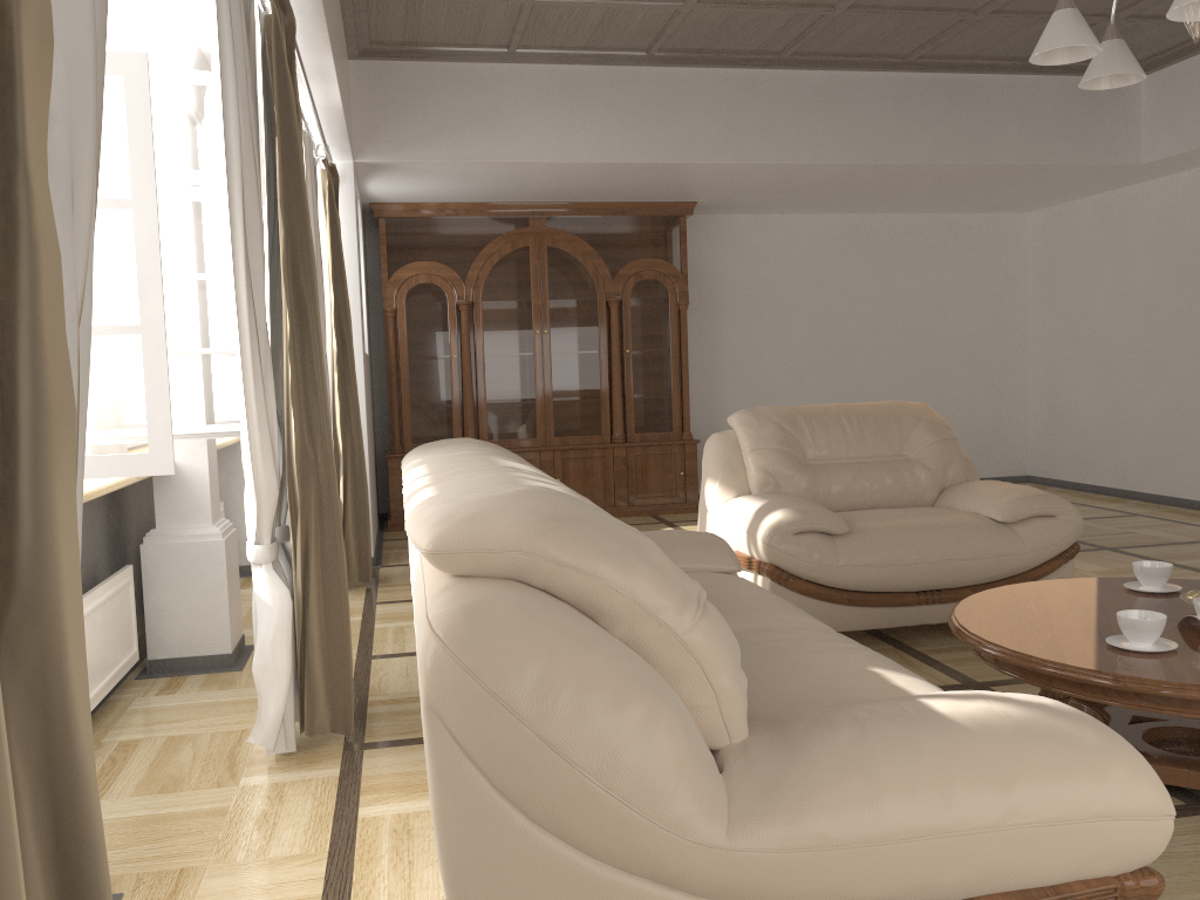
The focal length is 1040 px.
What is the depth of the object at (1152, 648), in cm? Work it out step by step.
Edge pixels: (1105, 641), (1178, 646)
True size: about 16.9 cm
Apparent size = sqrt((1178 - 1105)^2 + (646 - 641)^2) = 73 px
Distance from the camera = focal length * true size / apparent size = 1040 * 16.9 / 73 = 240.8 cm
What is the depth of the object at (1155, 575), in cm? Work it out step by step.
Edge pixels: (1132, 567), (1173, 567)
True size: about 11.6 cm
Apparent size = 1173 - 1132 = 41 px
Distance from the camera = focal length * true size / apparent size = 1040 * 11.6 / 41 = 294.2 cm
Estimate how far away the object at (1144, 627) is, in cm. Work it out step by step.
Edge pixels: (1117, 623), (1165, 623)
True size: about 11.1 cm
Apparent size = 1165 - 1117 = 48 px
Distance from the camera = focal length * true size / apparent size = 1040 * 11.1 / 48 = 240.5 cm
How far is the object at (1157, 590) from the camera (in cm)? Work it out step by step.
Edge pixels: (1123, 585), (1181, 589)
True size: about 16.9 cm
Apparent size = sqrt((1181 - 1123)^2 + (589 - 585)^2) = 58 px
Distance from the camera = focal length * true size / apparent size = 1040 * 16.9 / 58 = 303.0 cm
